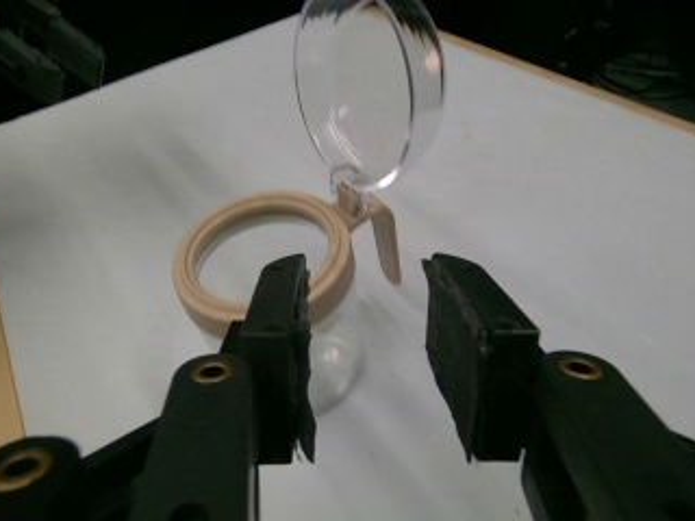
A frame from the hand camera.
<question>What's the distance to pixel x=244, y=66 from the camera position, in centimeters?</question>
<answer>53.9 cm</answer>
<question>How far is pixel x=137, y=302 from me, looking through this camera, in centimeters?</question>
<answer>31.0 cm</answer>
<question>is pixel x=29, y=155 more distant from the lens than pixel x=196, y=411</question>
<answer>yes</answer>
